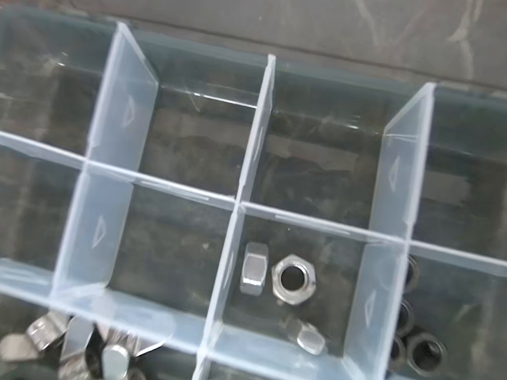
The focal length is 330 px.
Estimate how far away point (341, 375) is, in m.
0.16
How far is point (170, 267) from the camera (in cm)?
20.5
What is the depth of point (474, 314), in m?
0.18
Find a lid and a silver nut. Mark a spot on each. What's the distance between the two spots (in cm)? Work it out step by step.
Lid: pixel (436, 6), depth: about 20.0 cm
Silver nut: pixel (295, 274), depth: about 19.2 cm
Difference across the image: about 17.2 cm
Depth difference = 20.0 - 19.2 = 0.8 cm
Straight-line distance = sqrt(difference across the image^2 + depth difference^2) = sqrt(17.2^2 + 0.8^2) = 17.2 cm
